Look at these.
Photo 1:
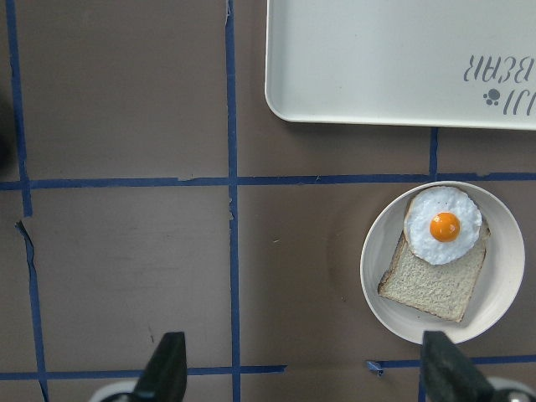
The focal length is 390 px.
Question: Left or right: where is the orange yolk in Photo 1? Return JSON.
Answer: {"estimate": "right"}

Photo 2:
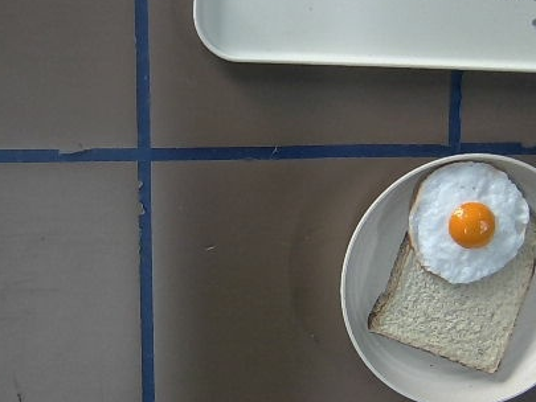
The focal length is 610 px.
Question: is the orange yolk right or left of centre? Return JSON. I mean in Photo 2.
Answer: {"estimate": "right"}

